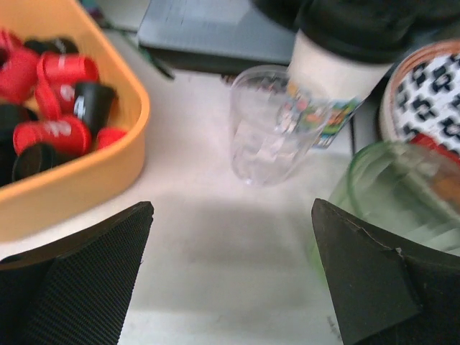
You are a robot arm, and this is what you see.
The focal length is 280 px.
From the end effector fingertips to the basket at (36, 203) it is 0.111 m.
